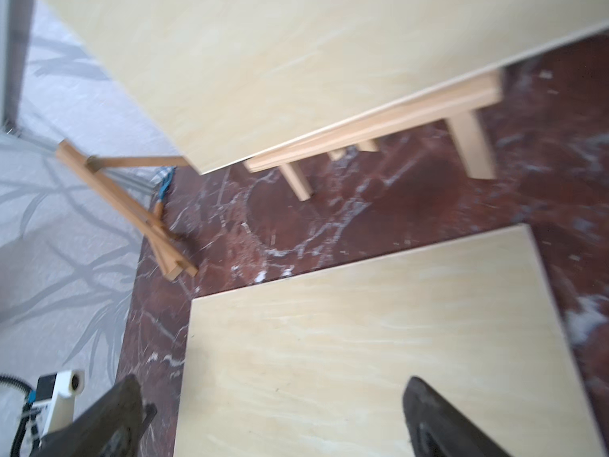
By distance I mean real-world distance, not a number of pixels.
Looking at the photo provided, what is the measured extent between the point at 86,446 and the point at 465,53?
8.81 inches

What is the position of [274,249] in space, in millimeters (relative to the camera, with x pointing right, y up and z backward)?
(-43, -27, -366)

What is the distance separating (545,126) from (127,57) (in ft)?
1.246

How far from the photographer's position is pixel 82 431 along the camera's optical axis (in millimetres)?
61

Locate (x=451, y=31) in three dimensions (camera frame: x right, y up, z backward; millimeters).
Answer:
(77, 98, -158)

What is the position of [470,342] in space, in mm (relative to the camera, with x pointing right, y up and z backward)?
(111, -73, -199)

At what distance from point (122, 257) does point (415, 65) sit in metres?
0.872

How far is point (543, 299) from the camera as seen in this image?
0.184m

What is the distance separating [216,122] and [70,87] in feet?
1.703

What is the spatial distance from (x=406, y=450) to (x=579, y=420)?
0.099 metres

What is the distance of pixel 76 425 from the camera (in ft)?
0.205

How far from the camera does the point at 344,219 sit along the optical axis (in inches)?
12.07

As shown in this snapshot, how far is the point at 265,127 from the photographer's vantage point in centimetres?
26.6

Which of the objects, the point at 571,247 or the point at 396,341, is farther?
the point at 396,341

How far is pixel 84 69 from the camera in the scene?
50.8cm

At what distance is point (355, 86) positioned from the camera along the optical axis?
20.0 centimetres

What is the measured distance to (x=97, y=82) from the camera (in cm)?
53.6

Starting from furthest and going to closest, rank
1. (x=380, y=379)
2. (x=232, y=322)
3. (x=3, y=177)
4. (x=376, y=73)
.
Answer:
1. (x=3, y=177)
2. (x=232, y=322)
3. (x=380, y=379)
4. (x=376, y=73)

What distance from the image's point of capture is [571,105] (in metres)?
0.212

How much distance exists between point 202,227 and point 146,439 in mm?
376

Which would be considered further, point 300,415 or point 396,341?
point 300,415

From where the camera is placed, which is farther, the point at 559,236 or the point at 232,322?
the point at 232,322

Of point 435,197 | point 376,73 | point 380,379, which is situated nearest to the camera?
point 376,73
